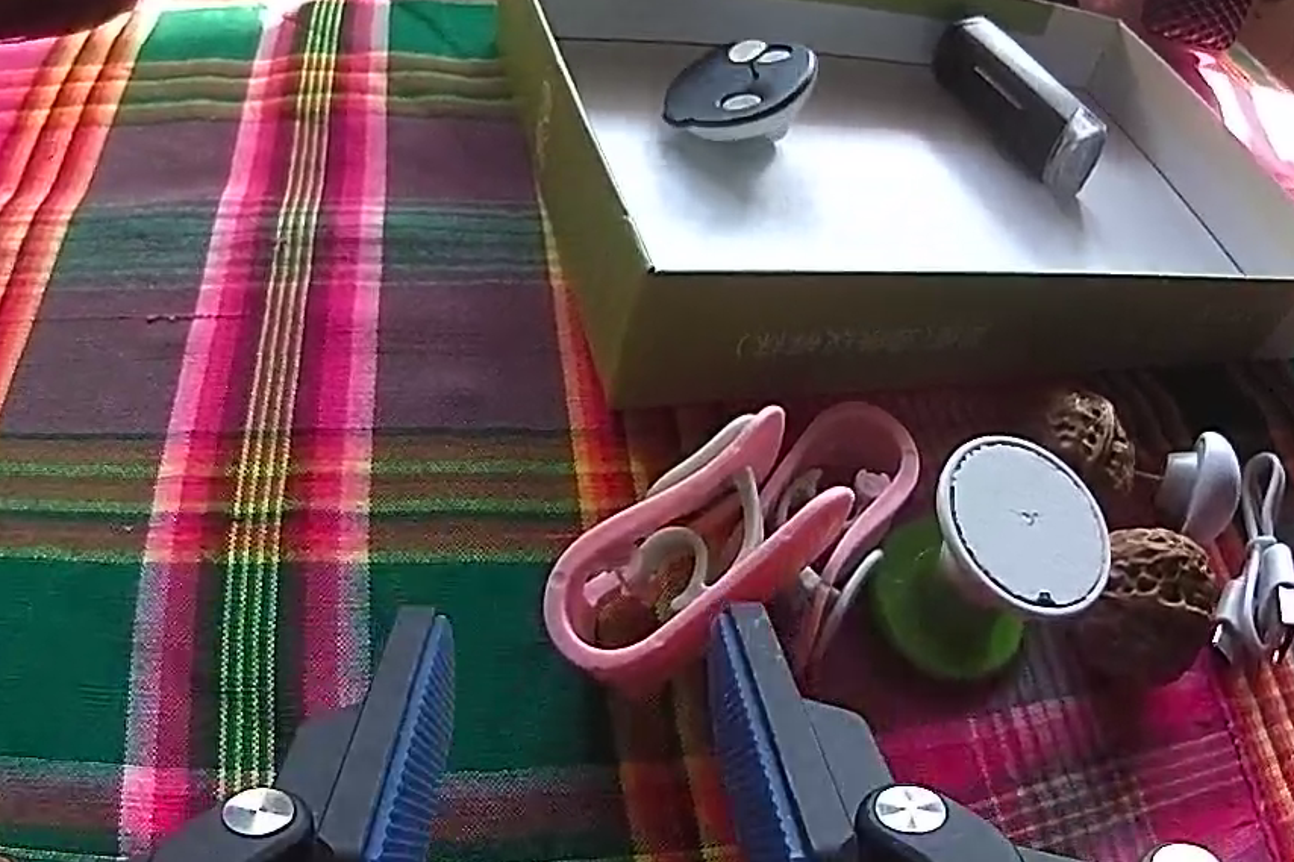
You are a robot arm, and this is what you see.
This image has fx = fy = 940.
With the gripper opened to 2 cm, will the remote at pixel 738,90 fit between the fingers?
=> no
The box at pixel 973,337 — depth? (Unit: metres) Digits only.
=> 0.184
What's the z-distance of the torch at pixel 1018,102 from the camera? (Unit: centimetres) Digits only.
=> 25.7
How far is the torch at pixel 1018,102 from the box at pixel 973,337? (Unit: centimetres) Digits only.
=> 12.1
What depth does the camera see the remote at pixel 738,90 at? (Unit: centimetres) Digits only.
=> 23.5
